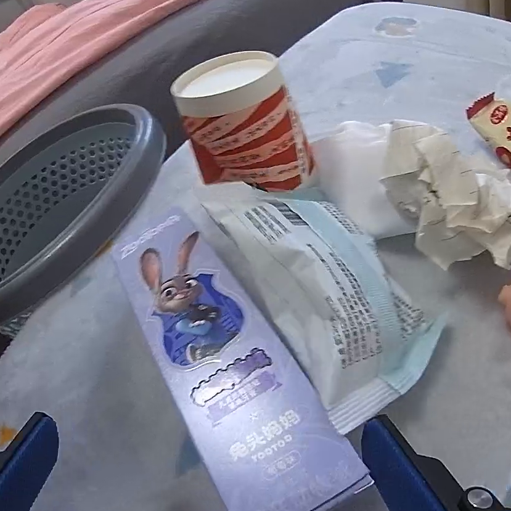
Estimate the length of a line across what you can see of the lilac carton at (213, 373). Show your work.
Actual size ≈ 4.4 cm
Opposite edges: (172, 395), (280, 340)
Size in the image = sqrt((280 - 172)^2 + (395 - 340)^2) = 121 px
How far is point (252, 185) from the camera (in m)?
0.18
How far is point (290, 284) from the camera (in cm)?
13.5
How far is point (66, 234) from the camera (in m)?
0.23
